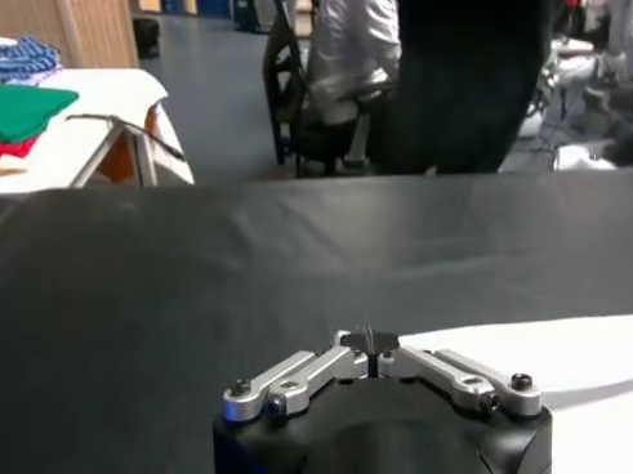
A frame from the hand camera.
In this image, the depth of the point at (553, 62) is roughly seventy-one inches.
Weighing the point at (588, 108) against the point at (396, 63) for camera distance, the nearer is the point at (396, 63).
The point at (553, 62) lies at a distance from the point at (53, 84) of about seventy-four inches.
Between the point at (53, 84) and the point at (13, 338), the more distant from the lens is the point at (53, 84).
